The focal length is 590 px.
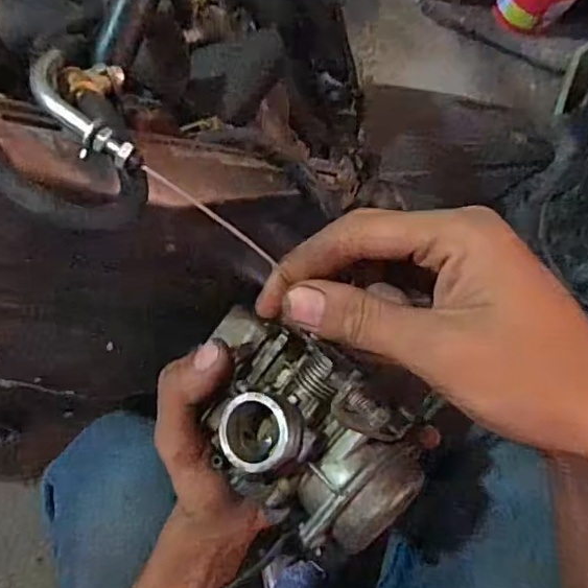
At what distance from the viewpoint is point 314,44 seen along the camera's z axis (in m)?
0.500

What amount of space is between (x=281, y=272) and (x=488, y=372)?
89mm

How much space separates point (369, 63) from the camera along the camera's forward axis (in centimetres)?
87.3

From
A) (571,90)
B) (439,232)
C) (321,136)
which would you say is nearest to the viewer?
(439,232)

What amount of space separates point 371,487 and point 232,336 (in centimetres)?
9.6

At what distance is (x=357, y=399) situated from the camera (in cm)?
23.1

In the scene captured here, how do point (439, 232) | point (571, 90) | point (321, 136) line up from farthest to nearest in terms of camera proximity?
1. point (571, 90)
2. point (321, 136)
3. point (439, 232)

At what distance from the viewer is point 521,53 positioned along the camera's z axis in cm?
91.7

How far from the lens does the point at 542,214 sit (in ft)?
1.966

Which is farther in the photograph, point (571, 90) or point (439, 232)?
point (571, 90)

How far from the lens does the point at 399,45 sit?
91.2cm

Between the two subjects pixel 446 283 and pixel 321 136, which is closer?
pixel 446 283

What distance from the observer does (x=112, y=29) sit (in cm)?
25.4

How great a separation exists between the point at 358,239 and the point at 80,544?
0.281 metres

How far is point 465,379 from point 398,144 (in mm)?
476

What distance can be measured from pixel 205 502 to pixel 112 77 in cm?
21.0

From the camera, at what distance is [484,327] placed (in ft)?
0.698

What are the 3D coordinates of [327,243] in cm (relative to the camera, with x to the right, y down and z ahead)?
(1.3, -2.0, 24.0)

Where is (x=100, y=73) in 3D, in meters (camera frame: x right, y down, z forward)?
(-0.080, -0.090, 0.244)

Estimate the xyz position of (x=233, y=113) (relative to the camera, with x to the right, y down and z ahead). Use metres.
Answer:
(-0.036, -0.107, 0.353)

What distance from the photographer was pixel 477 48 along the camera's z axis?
923mm

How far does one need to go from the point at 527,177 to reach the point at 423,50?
37.3 cm
